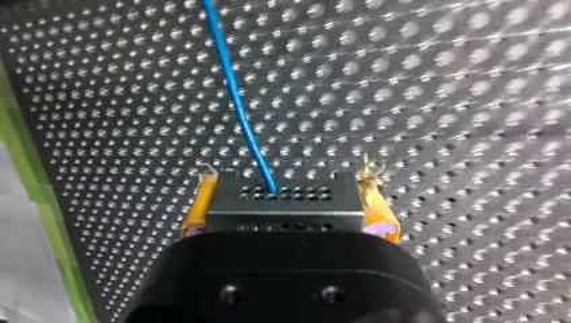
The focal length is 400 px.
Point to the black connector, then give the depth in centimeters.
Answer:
[286, 214], 11.1 centimeters

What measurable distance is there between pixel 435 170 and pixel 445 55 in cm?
7.8

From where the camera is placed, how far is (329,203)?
115mm

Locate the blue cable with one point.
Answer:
(236, 86)

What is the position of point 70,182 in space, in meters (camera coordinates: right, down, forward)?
(-0.240, 0.018, 0.455)

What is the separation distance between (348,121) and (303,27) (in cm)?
7.4

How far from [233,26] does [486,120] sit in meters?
0.190

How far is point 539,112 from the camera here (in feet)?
0.804

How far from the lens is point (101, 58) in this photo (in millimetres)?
371

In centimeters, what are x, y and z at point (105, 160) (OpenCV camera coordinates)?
(-18.5, -0.6, 41.9)

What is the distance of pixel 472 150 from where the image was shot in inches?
10.58

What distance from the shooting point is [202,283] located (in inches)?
2.98

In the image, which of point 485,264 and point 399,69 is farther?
point 485,264

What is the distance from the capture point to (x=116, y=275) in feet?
1.603

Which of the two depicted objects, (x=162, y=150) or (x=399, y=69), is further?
(x=162, y=150)

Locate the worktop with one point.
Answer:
(472, 101)

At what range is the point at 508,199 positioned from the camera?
271 millimetres

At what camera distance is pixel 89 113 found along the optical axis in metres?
0.402

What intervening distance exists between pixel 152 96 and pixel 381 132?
0.672ft

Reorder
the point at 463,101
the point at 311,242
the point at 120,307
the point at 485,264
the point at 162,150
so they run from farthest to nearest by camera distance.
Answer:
the point at 120,307, the point at 162,150, the point at 485,264, the point at 463,101, the point at 311,242
